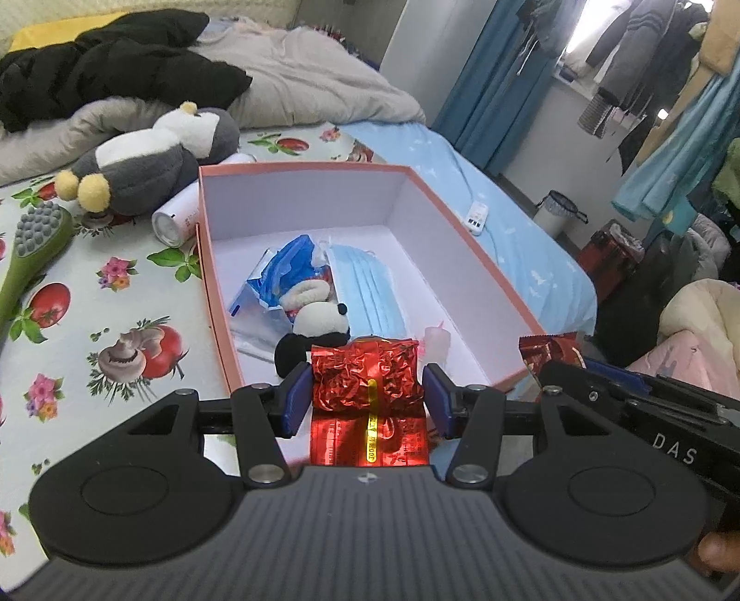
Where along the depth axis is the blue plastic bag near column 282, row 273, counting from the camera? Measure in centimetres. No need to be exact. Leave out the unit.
38
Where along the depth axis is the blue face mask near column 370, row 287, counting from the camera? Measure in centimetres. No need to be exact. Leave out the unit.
44
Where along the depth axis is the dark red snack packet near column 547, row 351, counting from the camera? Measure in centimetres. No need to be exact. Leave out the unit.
18
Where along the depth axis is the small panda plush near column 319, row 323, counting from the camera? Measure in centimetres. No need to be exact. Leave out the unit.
34
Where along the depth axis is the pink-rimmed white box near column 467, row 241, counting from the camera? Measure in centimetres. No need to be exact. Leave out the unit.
43
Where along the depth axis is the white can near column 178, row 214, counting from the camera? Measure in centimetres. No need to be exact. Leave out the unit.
39
